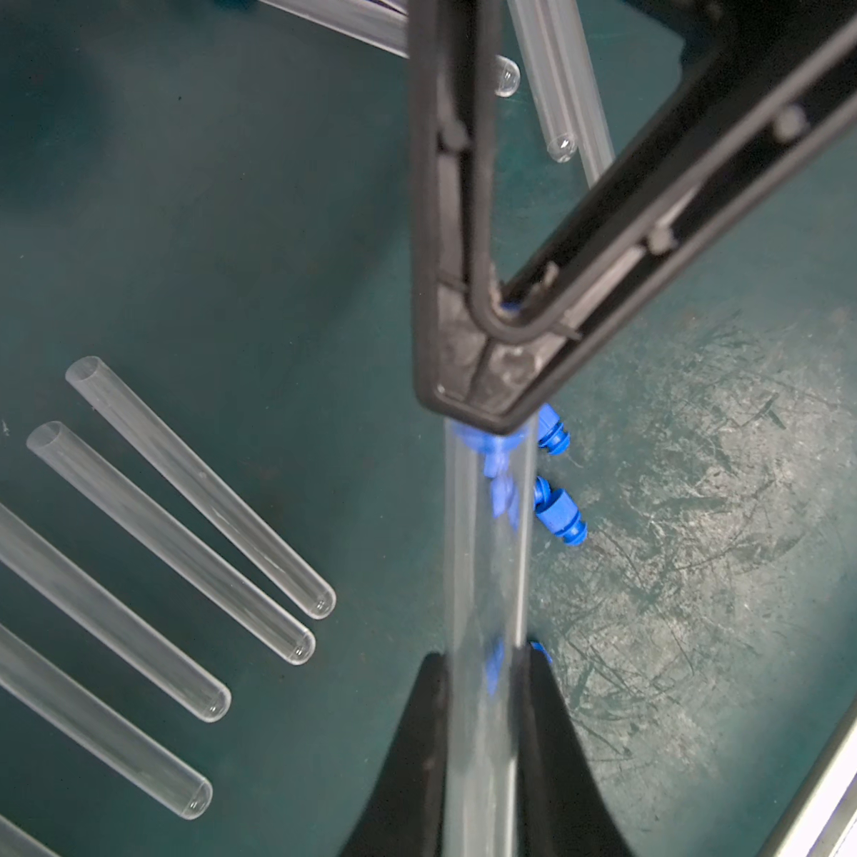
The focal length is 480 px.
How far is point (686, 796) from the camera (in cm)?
20.5
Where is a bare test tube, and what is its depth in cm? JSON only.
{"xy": [91, 376], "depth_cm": 21.6}
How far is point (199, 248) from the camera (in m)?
0.218
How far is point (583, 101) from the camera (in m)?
0.216
